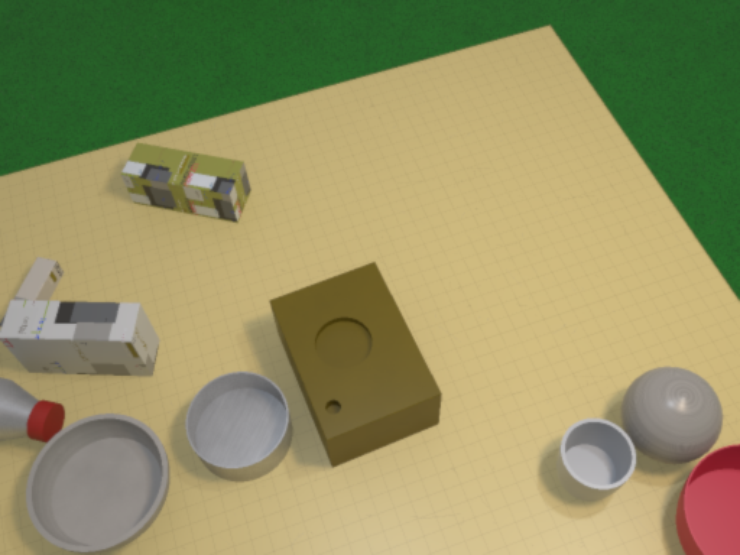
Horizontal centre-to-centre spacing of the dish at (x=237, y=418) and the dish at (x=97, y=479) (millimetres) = 106
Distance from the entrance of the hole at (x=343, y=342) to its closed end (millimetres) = 6
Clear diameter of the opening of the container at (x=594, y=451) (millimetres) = 46
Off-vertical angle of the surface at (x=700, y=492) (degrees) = 90
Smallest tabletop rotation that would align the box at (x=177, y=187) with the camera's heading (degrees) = 73
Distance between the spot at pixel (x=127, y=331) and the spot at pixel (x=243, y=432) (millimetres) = 115
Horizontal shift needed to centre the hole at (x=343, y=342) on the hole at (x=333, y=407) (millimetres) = 51
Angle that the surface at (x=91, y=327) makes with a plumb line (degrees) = 90
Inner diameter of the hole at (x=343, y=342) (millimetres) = 42
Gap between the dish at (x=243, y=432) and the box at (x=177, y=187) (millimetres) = 161
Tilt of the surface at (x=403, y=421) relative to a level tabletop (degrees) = 90
